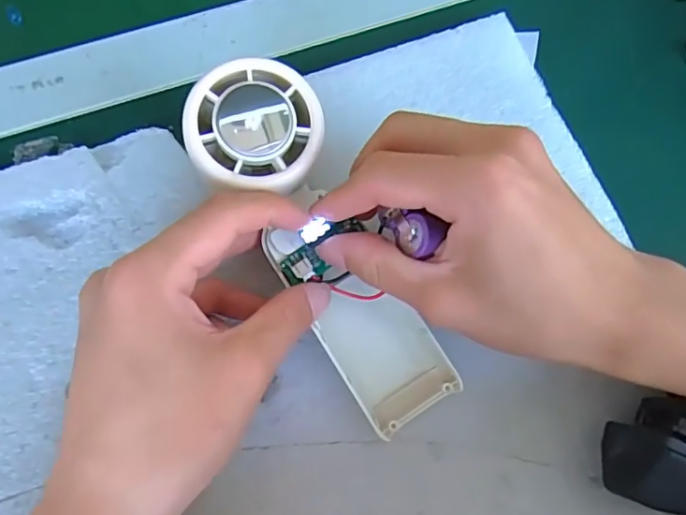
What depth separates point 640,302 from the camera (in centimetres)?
18.8

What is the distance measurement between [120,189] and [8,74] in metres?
0.097

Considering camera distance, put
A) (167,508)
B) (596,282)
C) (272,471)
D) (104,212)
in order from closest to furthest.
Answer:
(167,508)
(596,282)
(272,471)
(104,212)

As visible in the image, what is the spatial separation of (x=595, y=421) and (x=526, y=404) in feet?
0.103

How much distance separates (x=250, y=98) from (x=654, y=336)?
173 millimetres

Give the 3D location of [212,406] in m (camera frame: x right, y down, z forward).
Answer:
(-0.042, 0.049, 0.172)

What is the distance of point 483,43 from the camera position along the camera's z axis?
291 millimetres

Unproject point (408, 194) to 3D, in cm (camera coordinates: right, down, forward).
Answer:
(2.2, -2.1, 18.1)

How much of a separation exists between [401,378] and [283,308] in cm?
6.8

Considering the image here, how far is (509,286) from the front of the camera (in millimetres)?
178

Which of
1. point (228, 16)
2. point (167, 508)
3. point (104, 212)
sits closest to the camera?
point (167, 508)

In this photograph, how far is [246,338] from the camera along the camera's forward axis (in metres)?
0.187

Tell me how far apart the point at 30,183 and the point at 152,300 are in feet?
0.428

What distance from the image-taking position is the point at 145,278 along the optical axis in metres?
0.169

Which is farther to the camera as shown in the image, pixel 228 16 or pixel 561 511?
pixel 228 16

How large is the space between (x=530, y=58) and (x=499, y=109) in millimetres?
38

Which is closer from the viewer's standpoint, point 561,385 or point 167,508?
point 167,508

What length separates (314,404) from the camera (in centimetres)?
23.6

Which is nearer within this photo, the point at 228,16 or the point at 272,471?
the point at 272,471

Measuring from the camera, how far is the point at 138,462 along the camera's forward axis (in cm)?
15.6

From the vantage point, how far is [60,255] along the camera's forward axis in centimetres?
24.5

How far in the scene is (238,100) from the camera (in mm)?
211

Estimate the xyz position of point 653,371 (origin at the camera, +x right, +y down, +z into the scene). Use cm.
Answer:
(11.0, 4.0, 19.3)
